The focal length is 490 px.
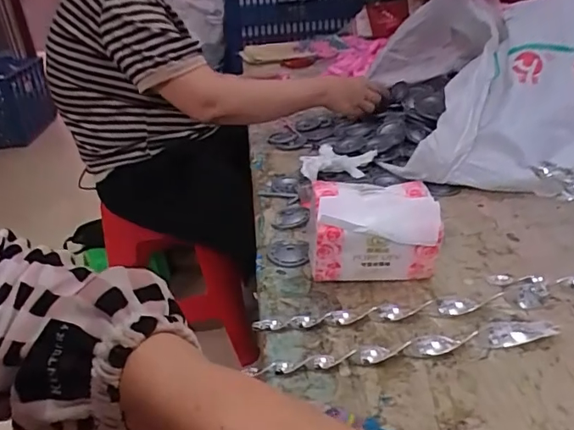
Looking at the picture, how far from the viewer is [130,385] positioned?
211 millimetres

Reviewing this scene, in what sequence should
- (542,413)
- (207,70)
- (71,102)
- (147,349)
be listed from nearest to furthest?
(147,349) < (542,413) < (207,70) < (71,102)

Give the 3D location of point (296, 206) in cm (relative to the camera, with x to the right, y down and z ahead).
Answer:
(1.3, -1.2, 73.1)

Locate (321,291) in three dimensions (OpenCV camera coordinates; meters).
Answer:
(0.039, 0.087, 0.557)

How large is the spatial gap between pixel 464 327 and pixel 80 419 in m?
0.39

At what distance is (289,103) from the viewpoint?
1.04 metres

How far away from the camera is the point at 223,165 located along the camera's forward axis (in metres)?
1.07

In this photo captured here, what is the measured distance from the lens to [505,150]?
0.78 meters

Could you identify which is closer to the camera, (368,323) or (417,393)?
(417,393)

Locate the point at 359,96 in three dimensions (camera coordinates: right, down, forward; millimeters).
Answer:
(152, -248, 1040)

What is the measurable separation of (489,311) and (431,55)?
0.81 m

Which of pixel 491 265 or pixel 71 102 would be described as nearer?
pixel 491 265

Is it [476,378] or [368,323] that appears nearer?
[476,378]

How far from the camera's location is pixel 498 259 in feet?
1.96

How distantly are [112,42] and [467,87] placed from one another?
0.62 meters

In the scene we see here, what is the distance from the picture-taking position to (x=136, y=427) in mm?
217

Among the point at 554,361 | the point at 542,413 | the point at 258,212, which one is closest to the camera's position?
the point at 542,413

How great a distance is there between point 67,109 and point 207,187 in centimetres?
34.5

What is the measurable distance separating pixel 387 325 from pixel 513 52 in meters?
0.55

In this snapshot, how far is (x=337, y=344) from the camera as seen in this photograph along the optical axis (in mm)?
483

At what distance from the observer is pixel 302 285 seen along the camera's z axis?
565mm

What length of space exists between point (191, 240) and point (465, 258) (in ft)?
2.46

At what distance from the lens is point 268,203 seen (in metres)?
0.76
